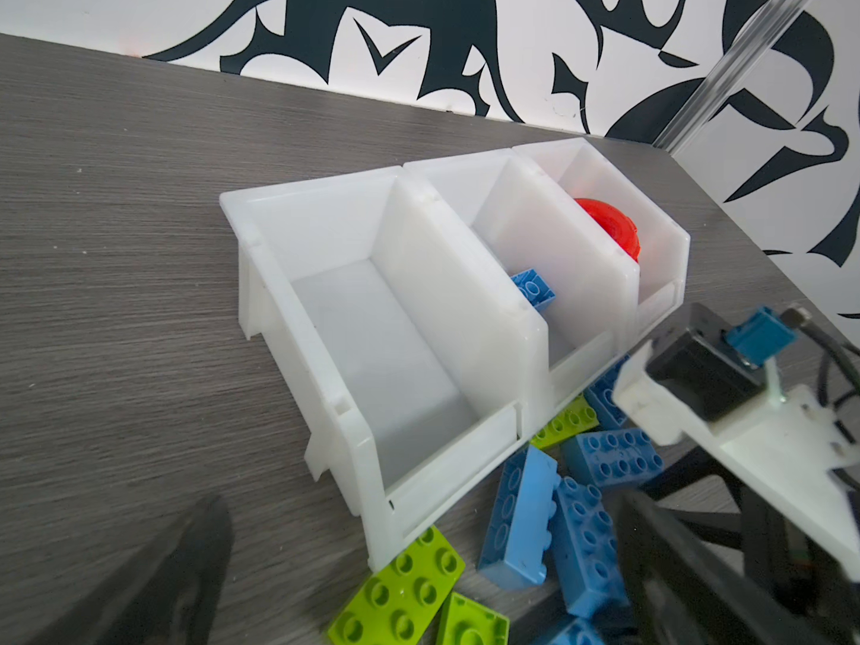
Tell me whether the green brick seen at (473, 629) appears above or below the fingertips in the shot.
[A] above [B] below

B

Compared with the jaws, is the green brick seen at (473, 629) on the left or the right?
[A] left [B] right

B

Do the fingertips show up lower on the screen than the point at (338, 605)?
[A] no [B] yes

A

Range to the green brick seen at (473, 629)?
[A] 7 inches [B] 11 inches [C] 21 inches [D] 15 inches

A

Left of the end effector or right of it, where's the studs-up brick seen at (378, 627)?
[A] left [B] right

A

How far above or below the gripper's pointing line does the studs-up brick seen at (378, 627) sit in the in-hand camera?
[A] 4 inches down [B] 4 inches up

A

